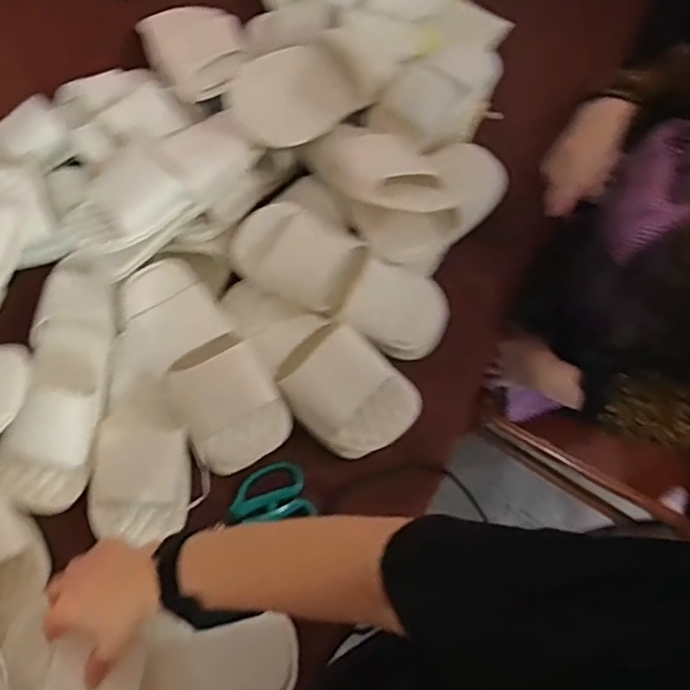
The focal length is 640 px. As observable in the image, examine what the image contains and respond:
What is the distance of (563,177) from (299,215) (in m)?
0.419

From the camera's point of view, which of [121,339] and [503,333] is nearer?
[121,339]

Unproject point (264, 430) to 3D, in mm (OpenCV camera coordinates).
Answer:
(-90, 92, 698)

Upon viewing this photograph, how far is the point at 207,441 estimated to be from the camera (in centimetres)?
68.8

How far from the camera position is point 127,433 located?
27.14 inches

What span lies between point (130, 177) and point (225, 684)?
53.6 cm

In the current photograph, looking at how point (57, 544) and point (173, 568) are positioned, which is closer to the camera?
point (173, 568)

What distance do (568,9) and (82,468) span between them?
1.028m

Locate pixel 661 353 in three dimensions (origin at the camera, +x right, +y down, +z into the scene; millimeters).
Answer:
(408, 9, 904)

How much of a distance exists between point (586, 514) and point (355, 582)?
115.1 centimetres

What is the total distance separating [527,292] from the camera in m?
0.981

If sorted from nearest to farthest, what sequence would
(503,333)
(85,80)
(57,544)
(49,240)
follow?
1. (57,544)
2. (49,240)
3. (85,80)
4. (503,333)

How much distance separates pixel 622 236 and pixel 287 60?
48.7 centimetres

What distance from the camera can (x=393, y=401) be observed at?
0.721 m

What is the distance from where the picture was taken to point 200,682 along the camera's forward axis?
61.8cm

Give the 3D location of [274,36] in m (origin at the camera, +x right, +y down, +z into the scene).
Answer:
(-0.104, -0.453, 0.902)

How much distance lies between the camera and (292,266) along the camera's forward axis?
732 mm

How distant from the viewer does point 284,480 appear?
0.715m

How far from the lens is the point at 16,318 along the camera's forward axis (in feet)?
2.300

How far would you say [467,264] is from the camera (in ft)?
3.244

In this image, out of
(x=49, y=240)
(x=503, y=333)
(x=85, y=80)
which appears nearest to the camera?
(x=49, y=240)

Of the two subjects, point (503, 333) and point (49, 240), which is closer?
point (49, 240)

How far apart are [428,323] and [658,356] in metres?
0.337
